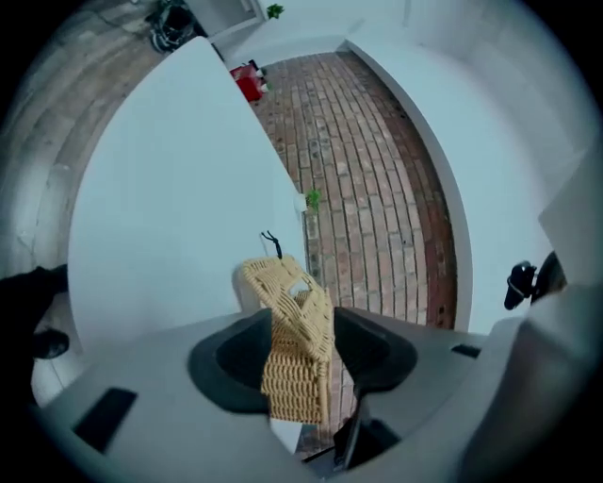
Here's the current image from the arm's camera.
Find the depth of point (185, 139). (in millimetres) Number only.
88
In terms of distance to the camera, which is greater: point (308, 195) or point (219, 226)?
point (308, 195)
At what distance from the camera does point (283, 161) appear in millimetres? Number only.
650
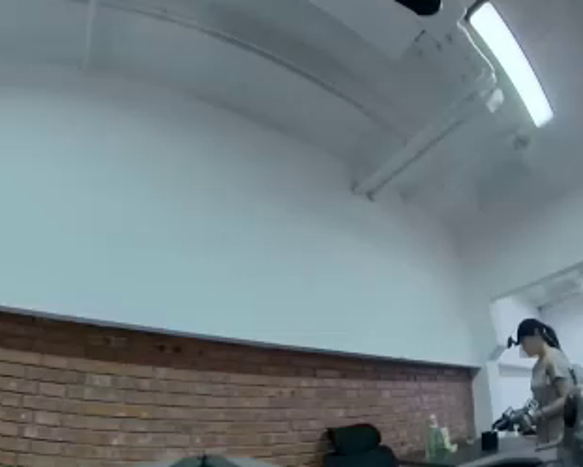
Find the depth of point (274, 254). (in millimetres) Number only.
1552
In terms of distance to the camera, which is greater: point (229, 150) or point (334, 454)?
point (229, 150)
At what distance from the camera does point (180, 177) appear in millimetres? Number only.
1447
